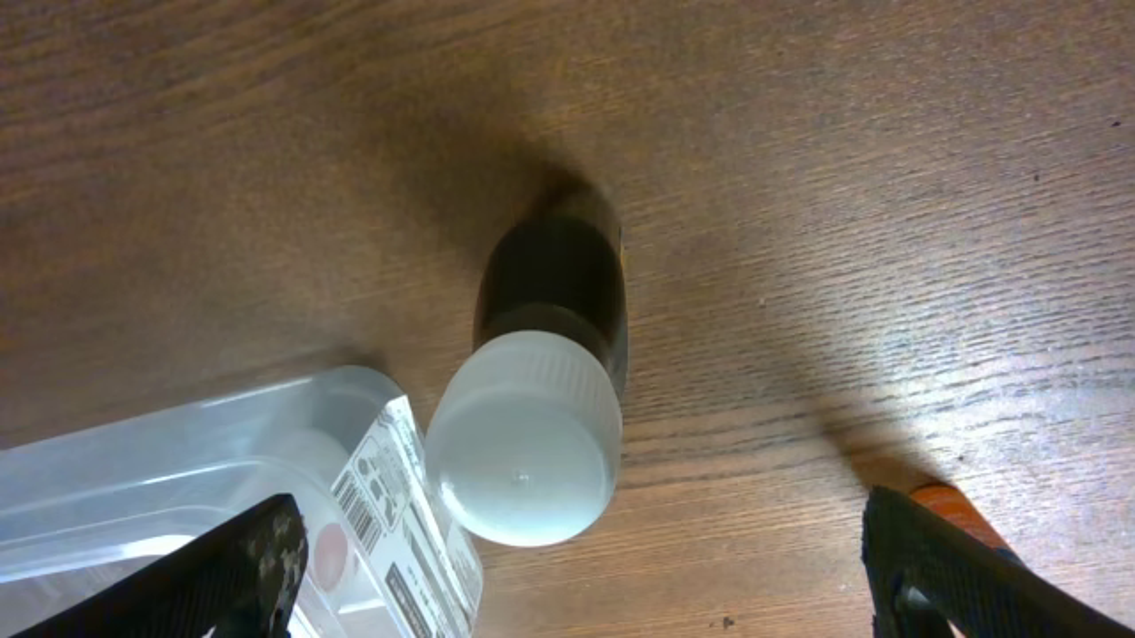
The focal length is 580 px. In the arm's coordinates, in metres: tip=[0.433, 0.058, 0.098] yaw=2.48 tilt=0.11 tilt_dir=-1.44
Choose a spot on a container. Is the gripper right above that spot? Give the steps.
Container: pixel (116, 490)
Going straight down, the gripper lands at: (561, 528)
Offset right in the image ≈ -0.119 m
Offset up in the image ≈ -0.028 m (measured parallel to the ground, though from here the point appears above the landing spot)
Image right, in the arm's axes = (cos(yaw), sin(yaw)) = (cos(2.48), sin(2.48)) = (-0.789, 0.614)
Image up, in the arm's axes = (-sin(yaw), cos(yaw)) = (-0.614, -0.789)
Move = offset right × image right + offset up × image up = -0.119 × (-0.789, 0.614) + (-0.028) × (-0.614, -0.789) = (0.111, -0.051) m
Target = tip + move = (0.433, 0.058) + (0.111, -0.051) = (0.544, 0.007) m
Length of the move = √(0.111² + (-0.051)²) = 0.122 m
Lined up (within 0.02 m)? 0.122 ≥ 0.02, so no
